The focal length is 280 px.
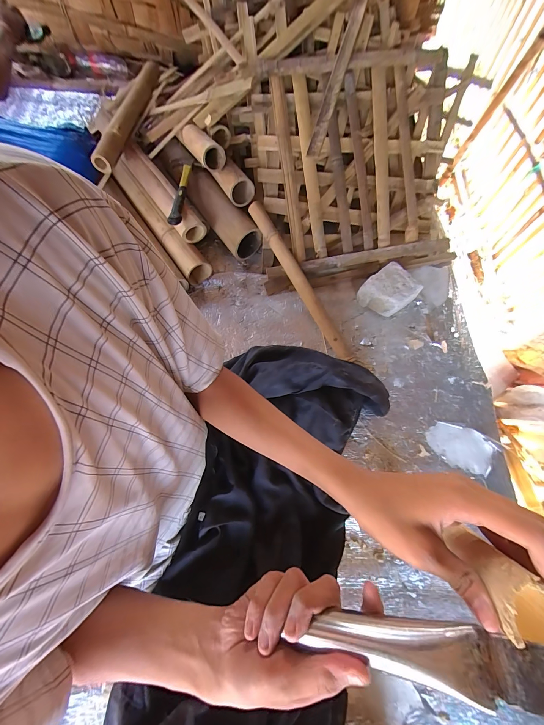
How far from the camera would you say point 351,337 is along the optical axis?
789mm

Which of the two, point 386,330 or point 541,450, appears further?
point 541,450

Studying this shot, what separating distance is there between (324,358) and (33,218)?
0.532 m

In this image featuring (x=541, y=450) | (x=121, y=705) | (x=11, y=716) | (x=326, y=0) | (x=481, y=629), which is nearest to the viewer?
(x=481, y=629)

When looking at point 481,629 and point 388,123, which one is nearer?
point 481,629

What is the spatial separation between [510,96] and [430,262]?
1.419m

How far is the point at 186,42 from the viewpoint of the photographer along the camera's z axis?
86.7cm

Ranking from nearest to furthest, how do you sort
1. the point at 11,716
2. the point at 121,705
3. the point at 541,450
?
the point at 11,716 < the point at 121,705 < the point at 541,450

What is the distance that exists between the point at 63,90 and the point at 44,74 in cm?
10.1

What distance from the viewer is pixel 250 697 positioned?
0.737 feet

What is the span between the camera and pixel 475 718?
0.520 meters

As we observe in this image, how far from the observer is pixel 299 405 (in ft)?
1.928

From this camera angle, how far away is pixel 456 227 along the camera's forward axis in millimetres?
1656

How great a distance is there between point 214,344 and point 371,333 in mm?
545

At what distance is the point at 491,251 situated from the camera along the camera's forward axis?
1588 mm

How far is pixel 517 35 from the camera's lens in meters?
1.549

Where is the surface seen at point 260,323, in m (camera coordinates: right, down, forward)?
(-0.032, -0.111, 0.788)

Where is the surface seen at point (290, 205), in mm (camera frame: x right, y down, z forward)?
(50, -432, 771)

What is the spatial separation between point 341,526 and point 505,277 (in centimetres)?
165.0

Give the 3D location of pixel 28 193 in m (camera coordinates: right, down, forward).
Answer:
(-0.139, -0.097, 0.160)

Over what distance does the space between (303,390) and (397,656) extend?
1.340 feet

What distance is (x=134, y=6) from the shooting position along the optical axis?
86.6cm

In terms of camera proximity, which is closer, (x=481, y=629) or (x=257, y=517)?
(x=481, y=629)
